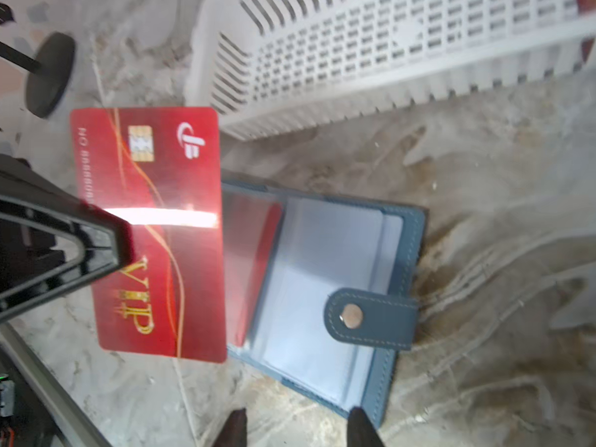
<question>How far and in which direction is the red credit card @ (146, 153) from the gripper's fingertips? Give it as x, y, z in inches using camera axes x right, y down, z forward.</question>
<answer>(-1.9, -3.0, 0.7)</answer>
